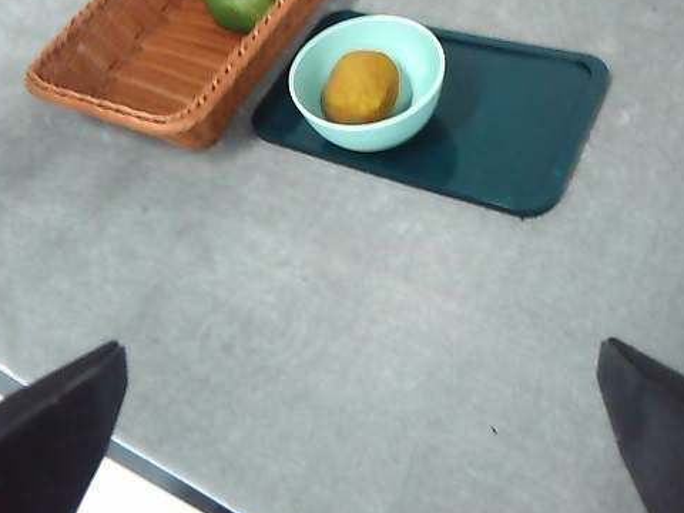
For alignment with the single mint-teal bowl at (421, 97), is a left correction of the hand required?
Answer:
No.
How far does the arm still need to advance before the fingertips are even with the single mint-teal bowl at (421, 97) (meters)? Tell me briefly.
Answer:
Roughly 0.399 metres.
